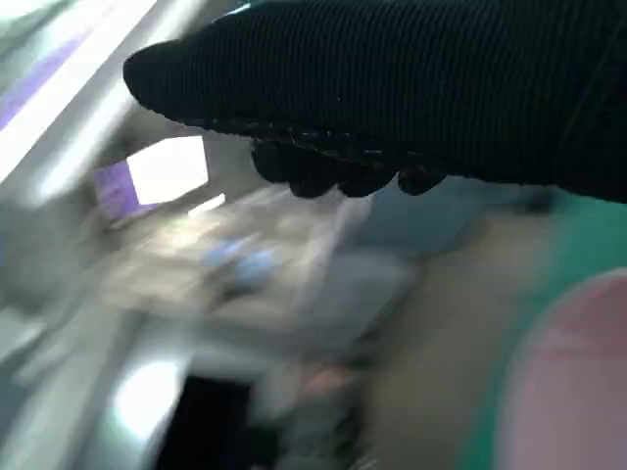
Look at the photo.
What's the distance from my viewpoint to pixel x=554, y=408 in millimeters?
231 millimetres.
